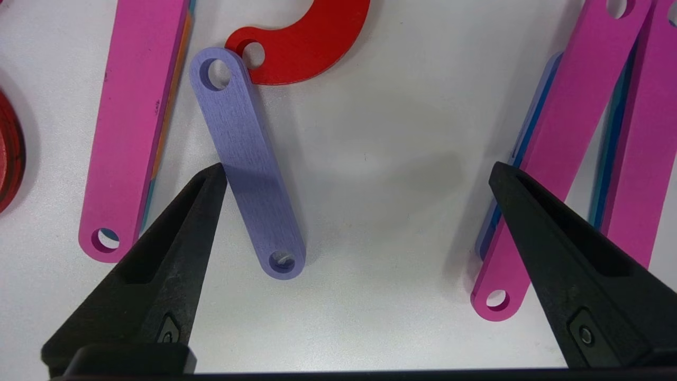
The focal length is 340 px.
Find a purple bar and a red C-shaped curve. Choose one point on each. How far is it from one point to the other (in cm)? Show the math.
Purple bar: pixel (247, 163), depth ≈ 12.4 cm
Red C-shaped curve: pixel (307, 47), depth ≈ 11.6 cm
Difference across the image ≈ 4.5 cm
Depth difference = 12.4 - 11.6 = 0.8 cm
Distance = √(difference across the image² + depth difference²) = √(4.5² + 0.8²) = 4.6 cm
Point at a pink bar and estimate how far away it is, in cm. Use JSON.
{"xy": [135, 122], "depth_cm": 11.5}
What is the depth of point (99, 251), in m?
0.125
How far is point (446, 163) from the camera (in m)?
0.133
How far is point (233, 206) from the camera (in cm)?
13.4
